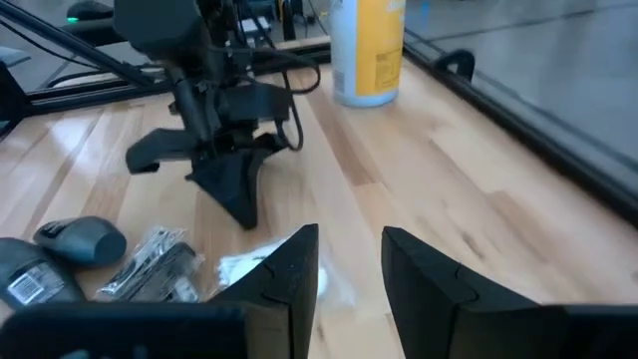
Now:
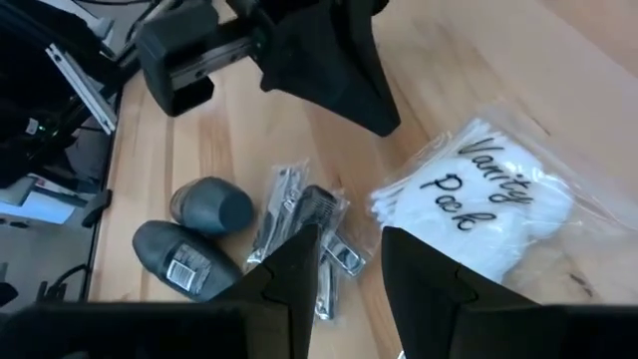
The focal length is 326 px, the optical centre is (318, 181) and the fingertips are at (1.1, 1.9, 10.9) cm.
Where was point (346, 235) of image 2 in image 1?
[193, 282]
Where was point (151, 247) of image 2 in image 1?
[2, 259]
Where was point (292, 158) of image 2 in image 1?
[172, 225]
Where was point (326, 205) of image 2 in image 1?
[188, 259]
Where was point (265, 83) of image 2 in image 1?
[190, 176]
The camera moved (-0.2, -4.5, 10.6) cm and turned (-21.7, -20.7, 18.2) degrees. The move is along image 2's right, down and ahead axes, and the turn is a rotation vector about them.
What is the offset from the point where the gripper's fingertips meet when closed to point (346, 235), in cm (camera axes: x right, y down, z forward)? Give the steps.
In image 1: (193, 282)
Lens distortion: small
Without the rotation = (193, 282) rotated by (21.7, 20.7, -18.2) degrees = (334, 167)
Parallax in y = 167 - 235 = -68 px
Pixels from centre = 167 - 181 = -14 px
Depth = (focal length × move down - pixels from centre × move ahead) / parallax = (326 × (-4.5) - (-14) × 10.6) / (-68) = (-1467 - (-148.4)) / (-68) = -1318.6 / (-68) = 19.4 cm
Right of the camera = (x - centre x) × depth / focal length = (346 - 318) × 19.4 / 326 = 1.7 cm
Down from the camera = (y - centre y) × depth / focal length = (235 - 181) × 19.4 / 326 = 3.2 cm
From the fingertips = (right, down, depth) - fingertips = (1.7, 3.2, 19.4) - (1.1, 1.9, 10.9) = (0.6, 1.3, 8.5) cm
Would the fingertips close on that exact spot? no
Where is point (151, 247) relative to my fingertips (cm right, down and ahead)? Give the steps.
In image 1: (2, 259)
Lens distortion: small
Without the rotation = (2, 259) rotated by (21.7, 20.7, -18.2) degrees = (197, 187)
Parallax in y = 187 - 247 = -60 px
Pixels from centre = 187 - 181 = 6 px
Depth = (focal length × move down - pixels from centre × move ahead) / parallax = (326 × (-4.5) - 6 × 10.6) / (-60) = (-1467 - 63.6) / (-60) = -1530.6 / (-60) = 25.5 cm
Right of the camera ≈ -13.2 cm
Down from the camera ≈ 5.3 cm
From the fingertips = (right, down, depth) - fingertips = (-13.2, 5.3, 25.5) - (1.1, 1.9, 10.9) = (-14.3, 3.4, 14.6) cm
Would the fingertips close on that exact spot? no
